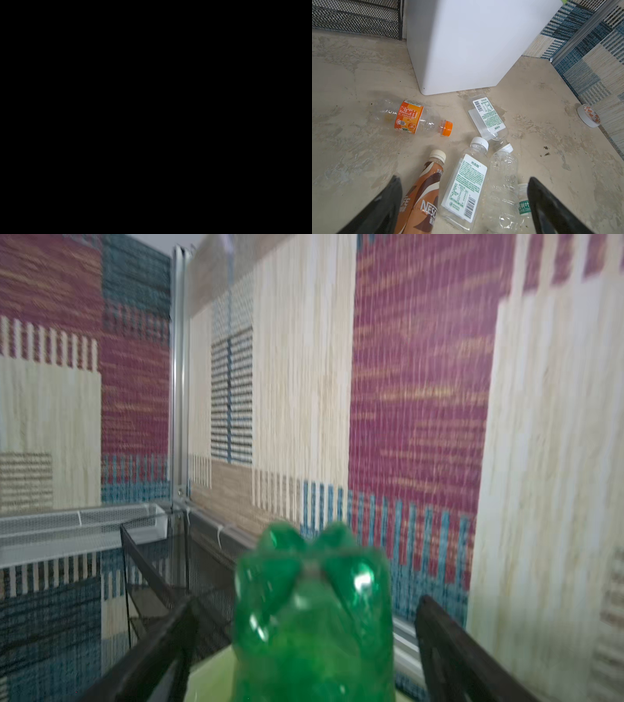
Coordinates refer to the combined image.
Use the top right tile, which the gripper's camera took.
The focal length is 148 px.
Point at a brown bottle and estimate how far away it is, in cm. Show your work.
Location: (424, 197)
Edge pixels: (409, 190), (438, 198)
Span in the image = √((438 - 409)² + (198 - 190)²) = 30 px
Actual span ≈ 4.6 cm
Depth = focal length × actual span / span in the image = 148 × 4.6 / 30 = 22.7 cm
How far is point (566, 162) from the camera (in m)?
0.443
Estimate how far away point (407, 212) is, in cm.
21.0
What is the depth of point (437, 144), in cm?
33.5
